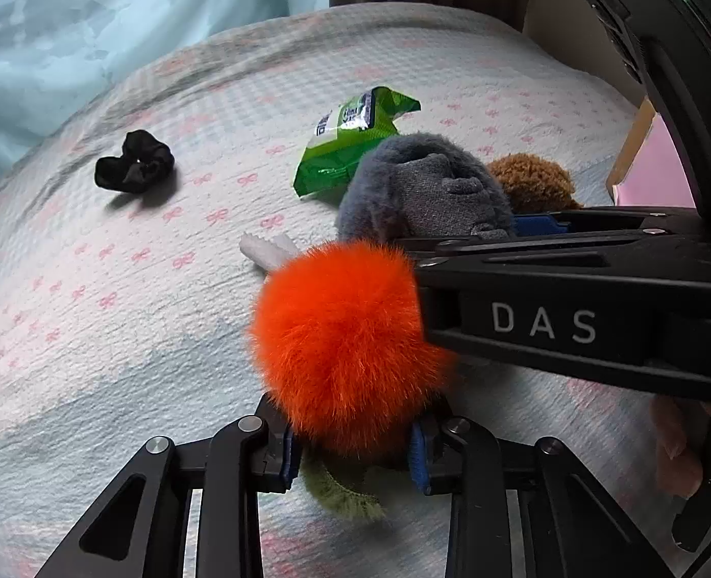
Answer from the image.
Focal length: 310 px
Depth of pixel (394, 419) from the viewer? Answer in a sentence. That's 7.8 centimetres.
Does the photo show an orange fluffy pompom? Return a boolean. True
